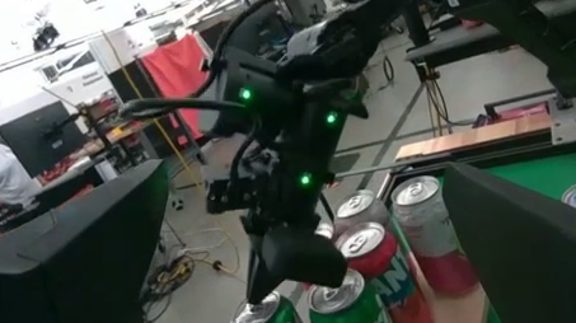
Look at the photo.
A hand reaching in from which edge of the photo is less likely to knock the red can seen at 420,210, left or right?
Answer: left
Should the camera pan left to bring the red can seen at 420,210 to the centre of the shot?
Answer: no
